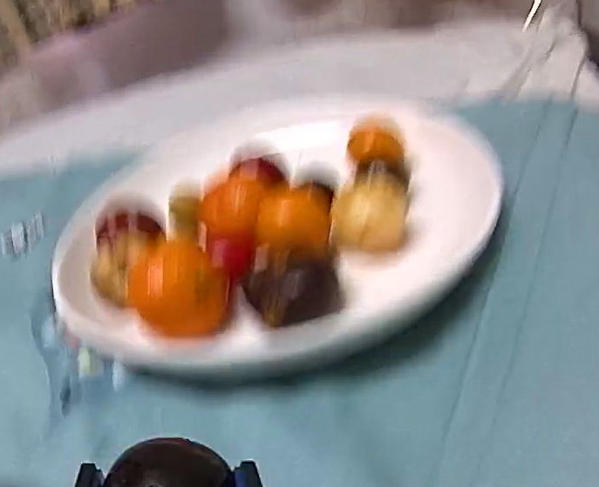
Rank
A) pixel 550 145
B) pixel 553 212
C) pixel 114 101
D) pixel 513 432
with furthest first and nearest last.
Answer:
1. pixel 114 101
2. pixel 550 145
3. pixel 553 212
4. pixel 513 432

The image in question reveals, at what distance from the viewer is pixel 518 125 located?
12.86 inches

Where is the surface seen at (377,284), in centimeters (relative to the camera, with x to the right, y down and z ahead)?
(3.7, 1.9, 25.7)

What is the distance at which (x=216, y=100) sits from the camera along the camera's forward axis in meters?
0.571

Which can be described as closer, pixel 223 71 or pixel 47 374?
pixel 47 374

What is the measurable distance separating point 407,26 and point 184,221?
898mm

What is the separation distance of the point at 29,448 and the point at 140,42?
1.053m

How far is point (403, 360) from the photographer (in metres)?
0.218

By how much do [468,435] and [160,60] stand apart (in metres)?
1.110

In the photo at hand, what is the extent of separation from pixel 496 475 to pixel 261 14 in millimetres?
1058

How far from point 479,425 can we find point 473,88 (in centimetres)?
30.9

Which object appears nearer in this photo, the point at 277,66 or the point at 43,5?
the point at 277,66

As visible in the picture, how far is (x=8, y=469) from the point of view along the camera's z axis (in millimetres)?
210

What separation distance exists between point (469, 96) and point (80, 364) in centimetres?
33.8

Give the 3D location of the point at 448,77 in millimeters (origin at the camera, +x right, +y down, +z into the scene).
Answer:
(139, -153, 461)

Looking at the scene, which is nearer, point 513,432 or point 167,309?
point 513,432

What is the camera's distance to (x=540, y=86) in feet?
1.225

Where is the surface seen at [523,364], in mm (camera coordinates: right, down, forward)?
(89, 42, 192)

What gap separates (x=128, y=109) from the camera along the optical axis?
630mm

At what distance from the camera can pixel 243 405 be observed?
216 millimetres

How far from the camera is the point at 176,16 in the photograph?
41.67 inches

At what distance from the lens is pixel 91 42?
1.093 m

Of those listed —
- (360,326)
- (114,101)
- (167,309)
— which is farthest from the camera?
(114,101)
